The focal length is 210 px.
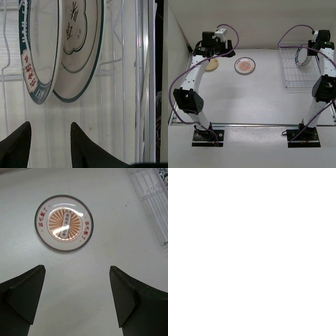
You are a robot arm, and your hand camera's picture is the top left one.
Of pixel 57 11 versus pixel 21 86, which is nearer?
pixel 57 11

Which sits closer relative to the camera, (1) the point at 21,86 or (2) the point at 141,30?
(1) the point at 21,86

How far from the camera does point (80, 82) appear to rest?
222 mm

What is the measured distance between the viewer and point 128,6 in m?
0.363

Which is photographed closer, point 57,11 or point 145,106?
point 57,11

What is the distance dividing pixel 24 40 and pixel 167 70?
246 millimetres

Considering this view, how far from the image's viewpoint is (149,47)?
37.2 centimetres

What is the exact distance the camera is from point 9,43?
32.8 cm

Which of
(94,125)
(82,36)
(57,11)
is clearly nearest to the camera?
(57,11)

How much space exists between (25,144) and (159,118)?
0.333m

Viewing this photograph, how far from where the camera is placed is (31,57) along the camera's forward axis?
0.965ft

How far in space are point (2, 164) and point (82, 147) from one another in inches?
1.45

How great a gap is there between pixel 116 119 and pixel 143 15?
0.588ft

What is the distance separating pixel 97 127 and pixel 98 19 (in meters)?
0.207

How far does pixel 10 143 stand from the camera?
95 mm

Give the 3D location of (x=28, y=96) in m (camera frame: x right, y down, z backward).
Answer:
(-0.092, 0.020, -0.335)

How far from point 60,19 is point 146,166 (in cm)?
15.9

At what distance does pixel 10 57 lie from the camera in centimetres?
32.9

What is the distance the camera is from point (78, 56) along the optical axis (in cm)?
23.8

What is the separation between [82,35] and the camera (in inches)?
9.04

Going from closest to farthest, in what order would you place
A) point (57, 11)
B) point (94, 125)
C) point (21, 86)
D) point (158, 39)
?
point (57, 11), point (21, 86), point (94, 125), point (158, 39)

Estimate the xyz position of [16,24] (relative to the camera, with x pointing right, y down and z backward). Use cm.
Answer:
(-10.8, -9.4, -33.0)

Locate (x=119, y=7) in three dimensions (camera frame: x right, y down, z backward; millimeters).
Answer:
(56, -125, -361)
